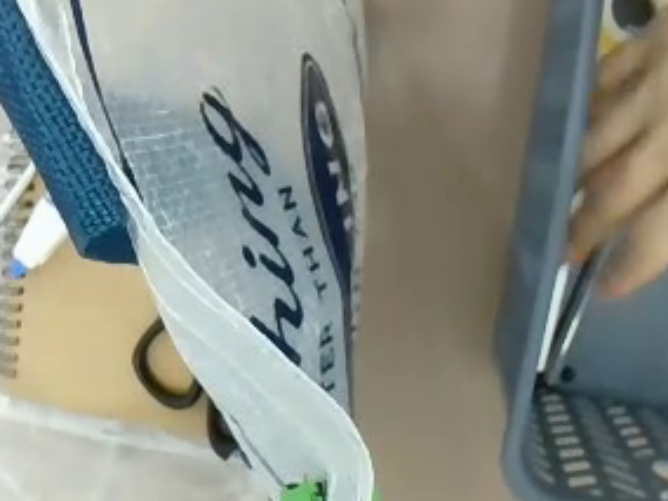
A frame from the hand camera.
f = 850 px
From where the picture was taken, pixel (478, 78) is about 382mm away.
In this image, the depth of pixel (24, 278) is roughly 382mm.
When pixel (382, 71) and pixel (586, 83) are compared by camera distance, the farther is pixel (382, 71).
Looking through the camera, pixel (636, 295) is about 365mm away.
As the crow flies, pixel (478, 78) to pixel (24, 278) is 230mm.
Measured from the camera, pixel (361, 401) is 398mm away.
